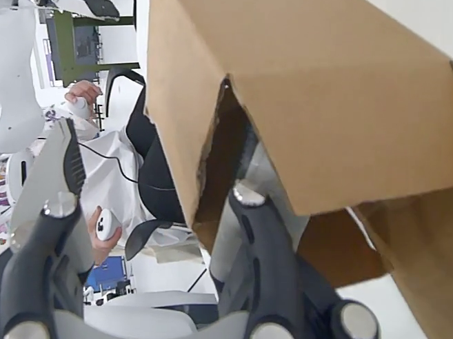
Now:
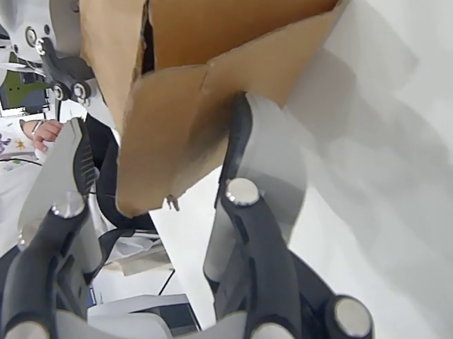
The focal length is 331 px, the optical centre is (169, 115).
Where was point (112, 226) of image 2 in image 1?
[151, 216]
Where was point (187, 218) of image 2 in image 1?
hidden
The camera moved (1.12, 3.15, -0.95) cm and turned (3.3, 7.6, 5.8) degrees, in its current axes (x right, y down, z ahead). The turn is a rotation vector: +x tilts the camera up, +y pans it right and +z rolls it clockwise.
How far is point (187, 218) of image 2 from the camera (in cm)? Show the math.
In image 1: hidden, so can't triangulate
Estimated depth ≈ 32.4 cm
